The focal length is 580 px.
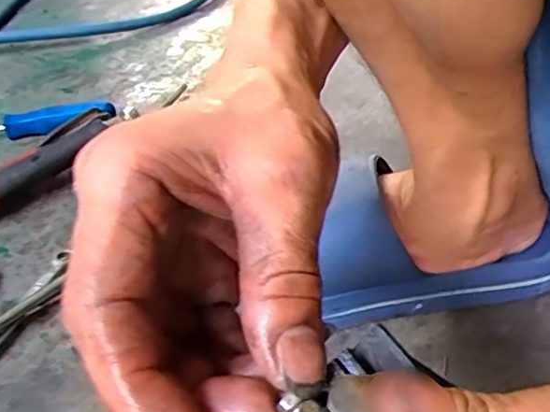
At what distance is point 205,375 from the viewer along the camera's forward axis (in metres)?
0.167

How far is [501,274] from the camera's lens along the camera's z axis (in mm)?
400

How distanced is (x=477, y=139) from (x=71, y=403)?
291mm

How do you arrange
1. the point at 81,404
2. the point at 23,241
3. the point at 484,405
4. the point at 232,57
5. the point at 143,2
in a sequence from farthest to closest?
the point at 143,2
the point at 23,241
the point at 81,404
the point at 232,57
the point at 484,405

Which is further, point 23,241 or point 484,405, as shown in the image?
point 23,241

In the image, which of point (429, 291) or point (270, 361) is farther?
point (429, 291)

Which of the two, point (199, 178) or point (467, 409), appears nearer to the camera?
point (467, 409)

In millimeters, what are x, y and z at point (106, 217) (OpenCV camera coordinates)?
(-44, 3, 158)

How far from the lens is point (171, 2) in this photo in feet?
2.759

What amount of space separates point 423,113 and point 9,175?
1.159 ft

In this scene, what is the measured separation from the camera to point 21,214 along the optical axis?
50.6 centimetres

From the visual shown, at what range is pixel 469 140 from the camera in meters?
0.312

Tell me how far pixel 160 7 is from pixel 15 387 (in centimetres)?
58.6

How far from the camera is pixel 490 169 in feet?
1.091

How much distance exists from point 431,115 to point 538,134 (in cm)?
6.8

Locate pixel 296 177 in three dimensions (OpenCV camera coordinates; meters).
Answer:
(0.007, -0.008, 0.168)

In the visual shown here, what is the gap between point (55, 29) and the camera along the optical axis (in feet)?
2.530

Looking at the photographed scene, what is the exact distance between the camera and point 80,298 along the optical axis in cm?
15.1

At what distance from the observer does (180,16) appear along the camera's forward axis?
79.8cm

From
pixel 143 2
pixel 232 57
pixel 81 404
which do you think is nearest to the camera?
pixel 232 57

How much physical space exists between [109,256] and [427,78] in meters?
0.188

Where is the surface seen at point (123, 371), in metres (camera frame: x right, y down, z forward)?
(-0.036, 0.040, 0.146)

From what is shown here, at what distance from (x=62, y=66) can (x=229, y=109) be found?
58.3 cm
